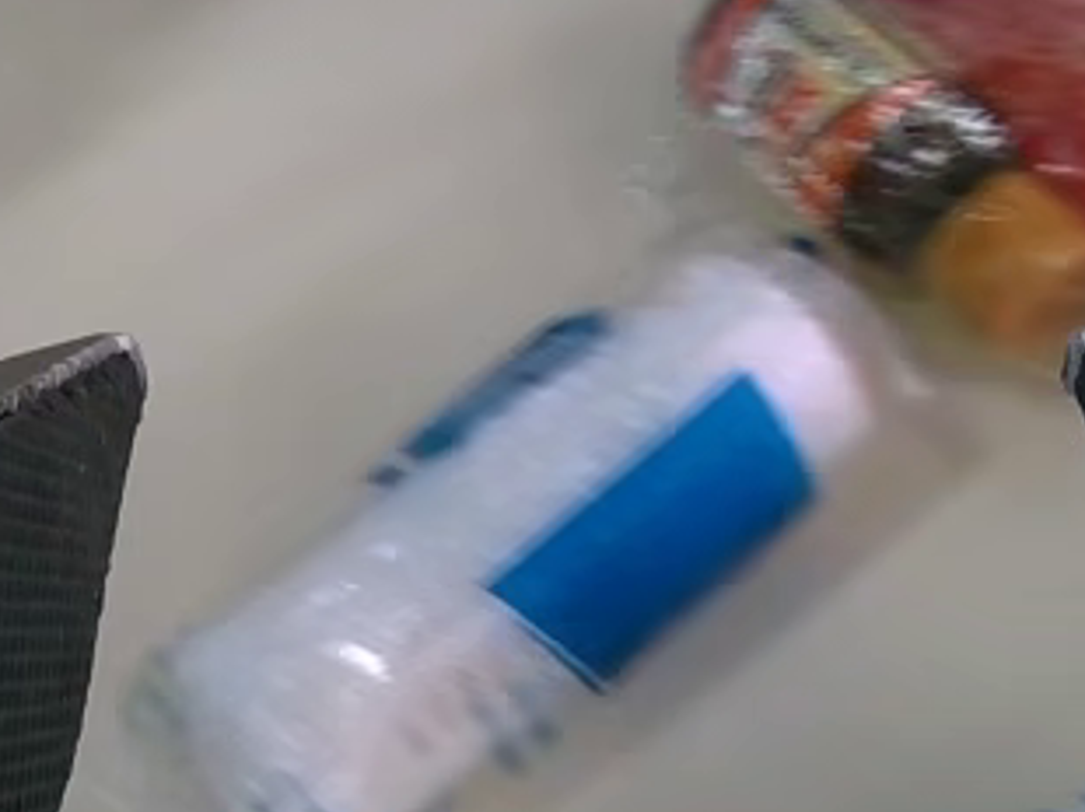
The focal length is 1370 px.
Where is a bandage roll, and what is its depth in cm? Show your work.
Pixel: (544, 572)
Edges: (413, 435), (627, 667)
Size in pixels = sqrt((627 - 413)^2 + (667 - 435)^2) = 316 px
Actual size: about 4.2 cm
Depth = focal length * actual size / size in pixels = 1370 * 4.2 / 316 = 18.2 cm
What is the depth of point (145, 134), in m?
0.233
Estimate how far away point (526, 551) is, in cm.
17.3
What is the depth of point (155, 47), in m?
0.245
